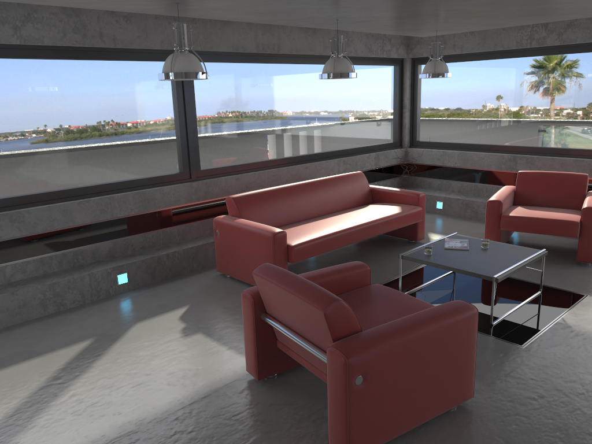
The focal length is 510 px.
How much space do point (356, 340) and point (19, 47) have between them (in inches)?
162

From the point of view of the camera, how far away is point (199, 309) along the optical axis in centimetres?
485

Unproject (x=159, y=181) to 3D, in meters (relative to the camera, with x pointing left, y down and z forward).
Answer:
(1.56, -0.46, 5.87)

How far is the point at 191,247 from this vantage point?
19.1 ft

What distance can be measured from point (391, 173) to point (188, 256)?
4.24m

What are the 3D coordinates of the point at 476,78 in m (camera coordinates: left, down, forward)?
(-2.78, -2.21, 7.91)

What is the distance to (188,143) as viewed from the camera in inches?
237

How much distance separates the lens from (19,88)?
4.79 m

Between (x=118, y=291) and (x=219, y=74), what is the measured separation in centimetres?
285

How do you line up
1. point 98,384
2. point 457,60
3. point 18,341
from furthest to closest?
1. point 457,60
2. point 18,341
3. point 98,384

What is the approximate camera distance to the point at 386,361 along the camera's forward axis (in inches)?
106

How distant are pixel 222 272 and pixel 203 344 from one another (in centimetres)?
157

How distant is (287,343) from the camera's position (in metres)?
3.38

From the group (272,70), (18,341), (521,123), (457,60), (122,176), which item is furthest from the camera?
(457,60)

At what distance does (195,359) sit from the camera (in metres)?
3.92

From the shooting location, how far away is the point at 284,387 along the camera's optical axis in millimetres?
3504

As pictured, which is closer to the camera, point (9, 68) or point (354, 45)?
point (9, 68)

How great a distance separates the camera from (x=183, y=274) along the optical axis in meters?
5.79

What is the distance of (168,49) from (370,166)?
385 centimetres

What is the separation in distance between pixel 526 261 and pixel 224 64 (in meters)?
4.09

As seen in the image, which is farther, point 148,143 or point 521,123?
point 521,123

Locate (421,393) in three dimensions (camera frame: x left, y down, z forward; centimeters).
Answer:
(-71, 98, 291)

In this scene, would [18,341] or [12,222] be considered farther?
[12,222]
